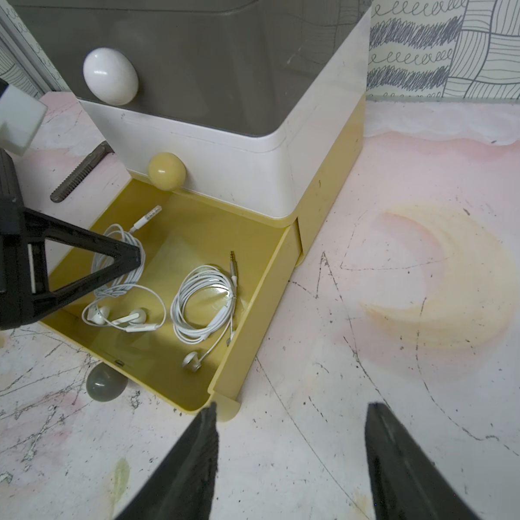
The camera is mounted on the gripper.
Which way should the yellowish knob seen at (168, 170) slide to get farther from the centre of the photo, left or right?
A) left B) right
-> A
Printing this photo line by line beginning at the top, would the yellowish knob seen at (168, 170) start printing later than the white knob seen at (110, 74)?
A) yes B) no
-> A
